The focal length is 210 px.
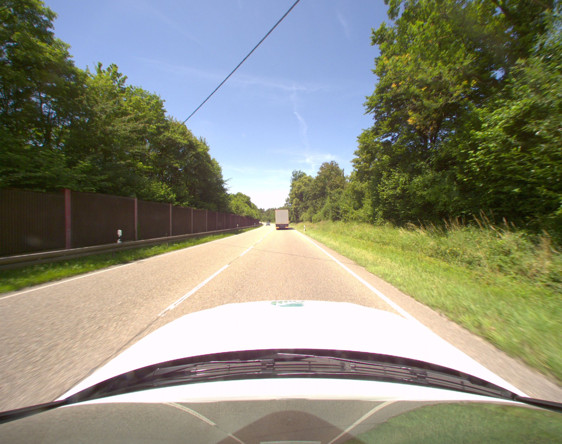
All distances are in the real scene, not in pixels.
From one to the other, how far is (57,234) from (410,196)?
17.0 m

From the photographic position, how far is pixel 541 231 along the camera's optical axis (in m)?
5.70

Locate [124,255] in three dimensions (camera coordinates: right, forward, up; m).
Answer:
(-7.75, 10.12, -1.65)

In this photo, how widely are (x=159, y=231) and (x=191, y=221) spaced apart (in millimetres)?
5382

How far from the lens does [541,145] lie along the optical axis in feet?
18.3

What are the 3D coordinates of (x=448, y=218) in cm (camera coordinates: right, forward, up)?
(814, 1047, 12)

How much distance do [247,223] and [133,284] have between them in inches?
1988

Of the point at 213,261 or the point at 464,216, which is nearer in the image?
the point at 213,261

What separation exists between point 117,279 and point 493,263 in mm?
10385

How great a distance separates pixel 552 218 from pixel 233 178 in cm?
3171

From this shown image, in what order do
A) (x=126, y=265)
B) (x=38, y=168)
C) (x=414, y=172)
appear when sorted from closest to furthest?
1. (x=126, y=265)
2. (x=38, y=168)
3. (x=414, y=172)

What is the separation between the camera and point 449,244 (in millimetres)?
7676

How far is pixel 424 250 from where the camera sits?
8.79m

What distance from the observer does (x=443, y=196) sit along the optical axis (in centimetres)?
912

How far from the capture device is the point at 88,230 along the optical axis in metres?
9.70

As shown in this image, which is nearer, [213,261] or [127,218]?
[213,261]

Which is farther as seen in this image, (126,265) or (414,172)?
(414,172)

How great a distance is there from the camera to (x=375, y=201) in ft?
55.9

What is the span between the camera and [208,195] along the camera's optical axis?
30.7 metres

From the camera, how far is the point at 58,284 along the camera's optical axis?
554 cm

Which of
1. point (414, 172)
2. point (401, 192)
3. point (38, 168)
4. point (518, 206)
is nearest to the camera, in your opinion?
point (518, 206)

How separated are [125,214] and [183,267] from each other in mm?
7387

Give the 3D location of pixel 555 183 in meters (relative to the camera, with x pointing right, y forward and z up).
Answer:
(7.03, 5.46, 0.97)
